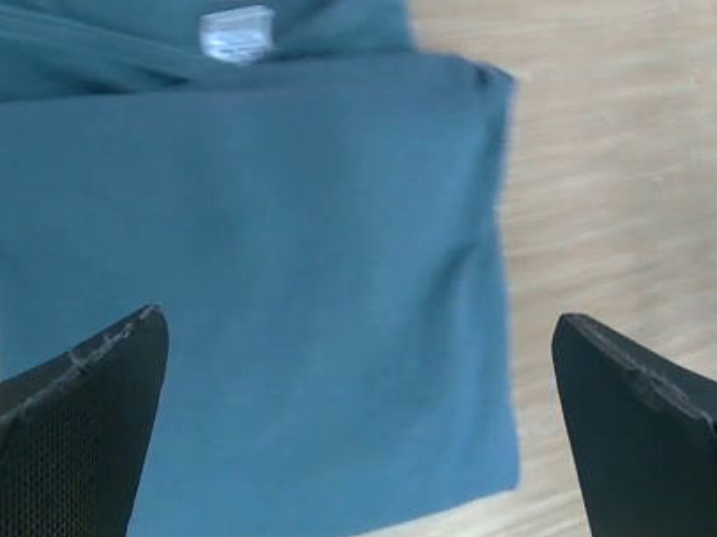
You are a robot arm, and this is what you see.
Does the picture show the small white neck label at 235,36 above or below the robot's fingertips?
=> Above
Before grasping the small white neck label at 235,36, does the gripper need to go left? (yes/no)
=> Yes
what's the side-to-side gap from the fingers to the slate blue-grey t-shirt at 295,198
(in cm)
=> Left 2.8 centimetres
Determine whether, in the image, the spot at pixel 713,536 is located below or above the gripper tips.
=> Below
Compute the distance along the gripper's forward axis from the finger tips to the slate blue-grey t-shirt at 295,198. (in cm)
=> 9.9 centimetres
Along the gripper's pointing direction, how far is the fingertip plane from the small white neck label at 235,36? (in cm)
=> 16.5 centimetres
